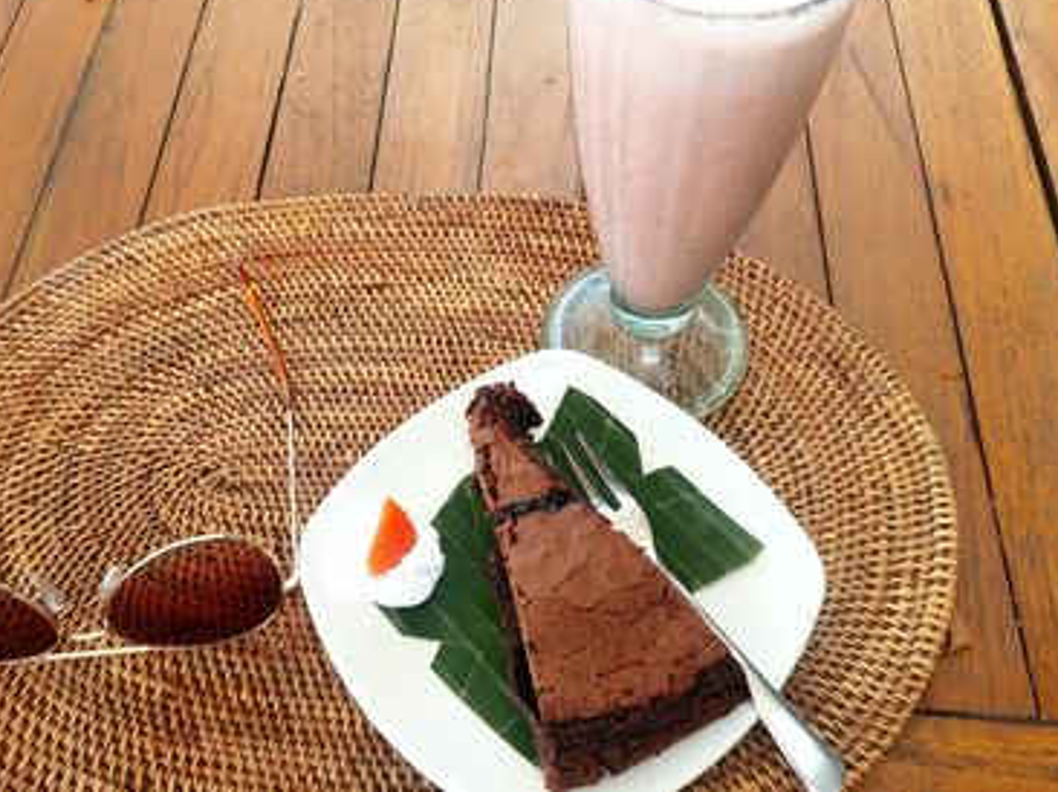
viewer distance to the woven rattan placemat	70.2 centimeters
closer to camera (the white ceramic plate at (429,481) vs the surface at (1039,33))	The white ceramic plate at (429,481)
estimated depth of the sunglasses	61.7 centimeters
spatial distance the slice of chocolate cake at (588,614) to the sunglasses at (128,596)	14.3 centimeters
